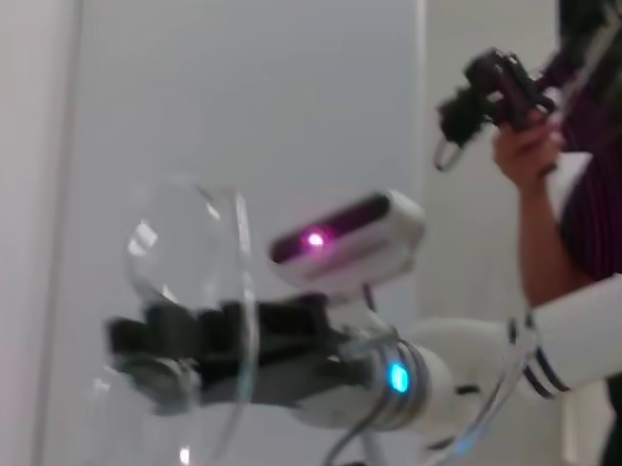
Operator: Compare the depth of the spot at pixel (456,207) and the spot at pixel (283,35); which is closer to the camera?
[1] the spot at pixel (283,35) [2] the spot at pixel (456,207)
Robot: [1]
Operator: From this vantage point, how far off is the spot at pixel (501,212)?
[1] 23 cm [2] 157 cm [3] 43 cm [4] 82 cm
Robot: [2]
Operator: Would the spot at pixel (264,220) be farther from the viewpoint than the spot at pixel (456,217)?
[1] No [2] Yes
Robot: [1]
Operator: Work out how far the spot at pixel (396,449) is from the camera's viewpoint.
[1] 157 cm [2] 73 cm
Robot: [2]
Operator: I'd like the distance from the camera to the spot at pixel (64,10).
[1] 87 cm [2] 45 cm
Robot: [1]
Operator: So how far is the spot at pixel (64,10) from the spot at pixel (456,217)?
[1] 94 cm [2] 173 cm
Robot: [1]
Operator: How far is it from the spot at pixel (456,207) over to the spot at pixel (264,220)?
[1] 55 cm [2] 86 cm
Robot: [2]
